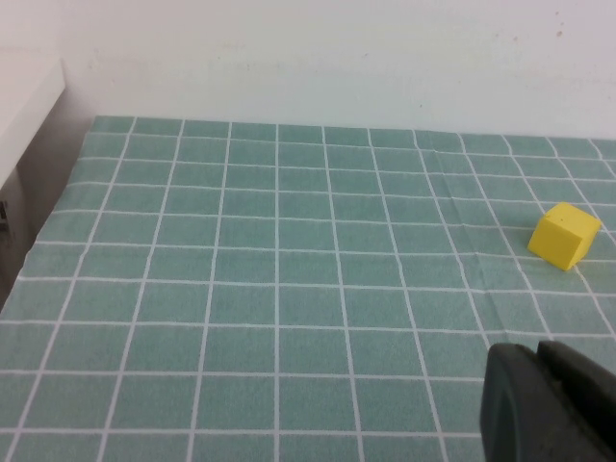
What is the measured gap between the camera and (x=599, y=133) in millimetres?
668

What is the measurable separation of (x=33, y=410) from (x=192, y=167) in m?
0.273

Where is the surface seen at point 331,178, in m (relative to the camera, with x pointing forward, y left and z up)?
(0.556, -0.020, 0.057)

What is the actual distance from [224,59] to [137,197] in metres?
0.176

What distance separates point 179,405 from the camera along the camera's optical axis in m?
0.347

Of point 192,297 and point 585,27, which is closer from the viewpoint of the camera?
point 192,297

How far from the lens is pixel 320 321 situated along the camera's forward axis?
1.340 feet

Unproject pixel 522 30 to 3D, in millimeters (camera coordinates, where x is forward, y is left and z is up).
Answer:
(587, -210, 207)

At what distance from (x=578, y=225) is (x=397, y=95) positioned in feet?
0.798

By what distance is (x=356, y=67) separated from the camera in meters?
0.599

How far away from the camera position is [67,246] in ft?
1.468

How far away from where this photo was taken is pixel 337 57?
23.25 inches

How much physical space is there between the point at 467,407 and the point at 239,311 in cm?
16.3

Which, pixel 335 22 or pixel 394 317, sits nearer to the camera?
pixel 394 317

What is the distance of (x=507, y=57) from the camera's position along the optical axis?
604 mm

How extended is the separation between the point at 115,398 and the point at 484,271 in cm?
28.8

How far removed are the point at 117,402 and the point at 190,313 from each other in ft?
0.262

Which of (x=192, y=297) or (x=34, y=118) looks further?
(x=34, y=118)

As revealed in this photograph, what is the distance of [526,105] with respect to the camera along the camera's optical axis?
640 mm

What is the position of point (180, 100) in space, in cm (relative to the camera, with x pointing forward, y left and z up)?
(61.0, 13.5, 14.4)

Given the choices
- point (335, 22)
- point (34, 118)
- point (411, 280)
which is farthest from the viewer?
point (335, 22)

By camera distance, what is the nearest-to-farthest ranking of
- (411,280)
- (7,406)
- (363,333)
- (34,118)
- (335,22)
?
(7,406) → (363,333) → (411,280) → (34,118) → (335,22)

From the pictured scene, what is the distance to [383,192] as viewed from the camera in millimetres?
544
